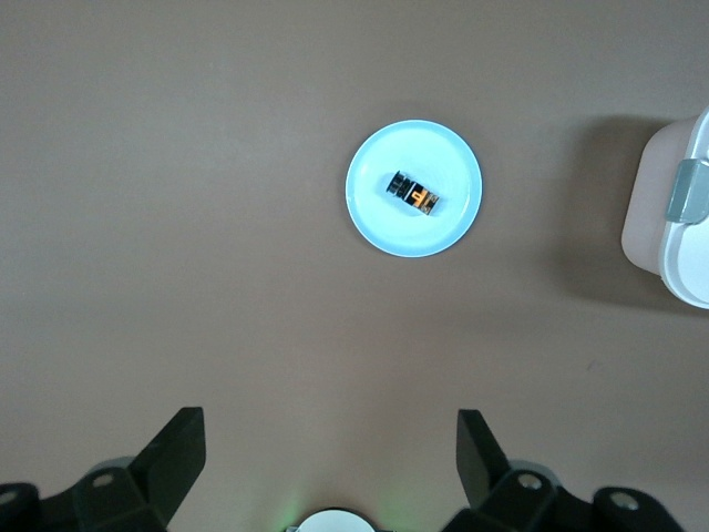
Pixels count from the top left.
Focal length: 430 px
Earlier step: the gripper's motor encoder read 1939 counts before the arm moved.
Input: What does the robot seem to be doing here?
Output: It seems to be either picking up a small item from a plate or has just placed it there.
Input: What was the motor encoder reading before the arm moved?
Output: The encoder read 1939 counts.
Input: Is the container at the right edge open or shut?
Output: Its lid appears to be shut.
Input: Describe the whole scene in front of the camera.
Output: A round light blue plate sits on a plain greyish surface with a small dark and orange cylindrical item on it. A pale container with a clip is partly visible at the right edge. Two black gripper fingers reach in from the bottom, with a white rounded object partly visible between them.
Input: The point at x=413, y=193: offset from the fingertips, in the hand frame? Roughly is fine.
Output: 8 cm to the right, 13 cm up, 42 cm forward
